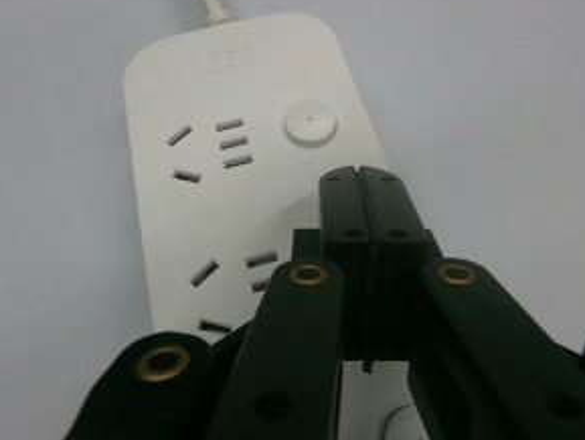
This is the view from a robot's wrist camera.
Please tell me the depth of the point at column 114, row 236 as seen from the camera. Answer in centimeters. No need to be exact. 16
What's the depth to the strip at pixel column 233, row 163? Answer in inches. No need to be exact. 5
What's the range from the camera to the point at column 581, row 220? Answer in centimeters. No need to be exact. 14
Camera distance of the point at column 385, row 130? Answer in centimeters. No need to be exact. 16
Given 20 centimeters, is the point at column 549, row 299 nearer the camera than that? yes
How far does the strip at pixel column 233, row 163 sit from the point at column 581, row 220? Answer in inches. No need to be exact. 5
